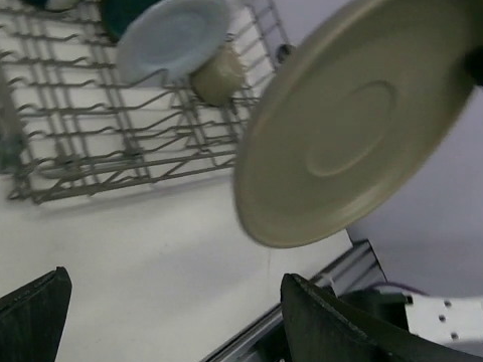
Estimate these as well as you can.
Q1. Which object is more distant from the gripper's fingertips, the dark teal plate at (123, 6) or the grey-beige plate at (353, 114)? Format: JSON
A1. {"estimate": "dark teal plate"}

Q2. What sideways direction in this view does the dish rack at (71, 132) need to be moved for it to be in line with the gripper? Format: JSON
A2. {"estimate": "right"}

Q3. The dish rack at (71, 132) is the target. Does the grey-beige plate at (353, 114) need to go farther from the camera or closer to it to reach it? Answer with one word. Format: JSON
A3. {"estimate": "farther"}

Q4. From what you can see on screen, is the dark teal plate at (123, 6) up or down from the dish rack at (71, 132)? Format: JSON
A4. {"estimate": "up"}

